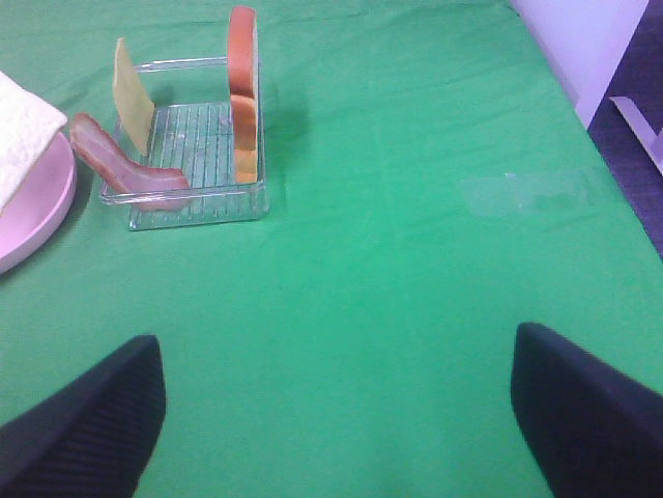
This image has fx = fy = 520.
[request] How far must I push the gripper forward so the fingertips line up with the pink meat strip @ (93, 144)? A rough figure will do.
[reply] Approx. 31cm.
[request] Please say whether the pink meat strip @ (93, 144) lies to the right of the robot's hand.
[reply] No.
